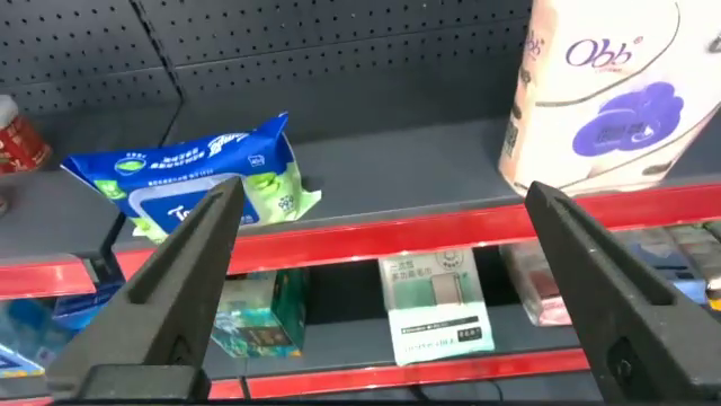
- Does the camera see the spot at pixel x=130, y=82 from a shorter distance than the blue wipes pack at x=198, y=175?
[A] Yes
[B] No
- B
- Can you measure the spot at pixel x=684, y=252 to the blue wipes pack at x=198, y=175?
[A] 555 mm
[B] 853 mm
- B
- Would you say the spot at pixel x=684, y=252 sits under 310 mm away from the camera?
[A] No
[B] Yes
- A
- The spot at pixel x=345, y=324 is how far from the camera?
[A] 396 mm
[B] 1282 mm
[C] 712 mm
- C
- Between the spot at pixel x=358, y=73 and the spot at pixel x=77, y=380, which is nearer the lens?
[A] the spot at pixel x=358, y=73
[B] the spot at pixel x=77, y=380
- B
